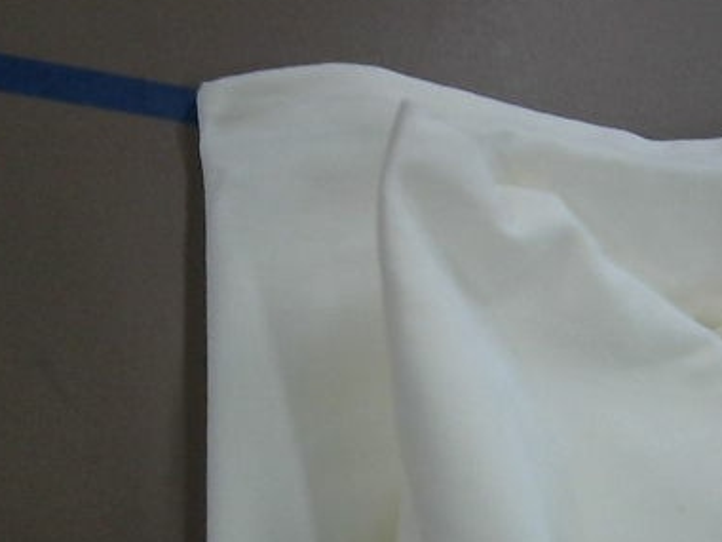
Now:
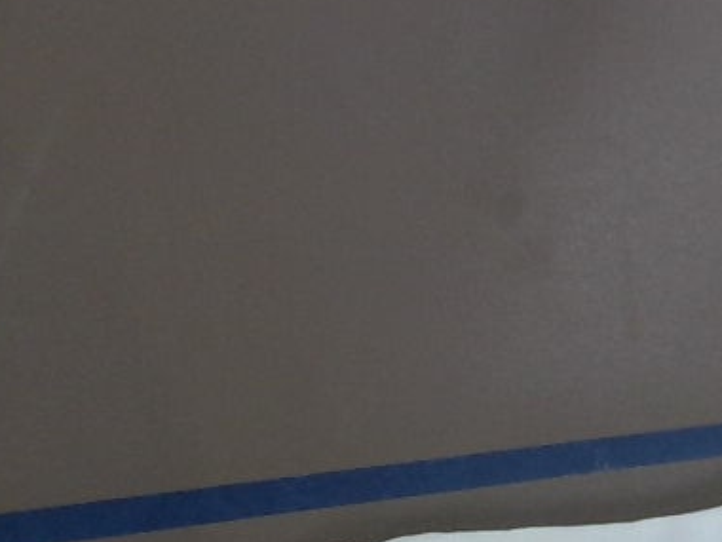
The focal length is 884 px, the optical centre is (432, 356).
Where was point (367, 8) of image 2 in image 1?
out of view
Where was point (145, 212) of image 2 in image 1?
out of view
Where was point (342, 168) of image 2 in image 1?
out of view
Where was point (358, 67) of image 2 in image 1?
out of view
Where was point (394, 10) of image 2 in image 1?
out of view
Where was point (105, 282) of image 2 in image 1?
out of view
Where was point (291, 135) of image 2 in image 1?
out of view
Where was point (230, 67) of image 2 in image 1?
out of view
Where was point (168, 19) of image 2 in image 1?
out of view
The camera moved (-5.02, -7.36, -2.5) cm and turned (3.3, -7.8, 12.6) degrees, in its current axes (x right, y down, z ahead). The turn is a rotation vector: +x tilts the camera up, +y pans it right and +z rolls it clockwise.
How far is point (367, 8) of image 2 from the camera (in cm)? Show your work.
In image 1: out of view, so can't triangulate
Estimated depth ≈ 31.1 cm
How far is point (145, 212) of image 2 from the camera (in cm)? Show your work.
In image 1: out of view, so can't triangulate
Estimated depth ≈ 27.0 cm
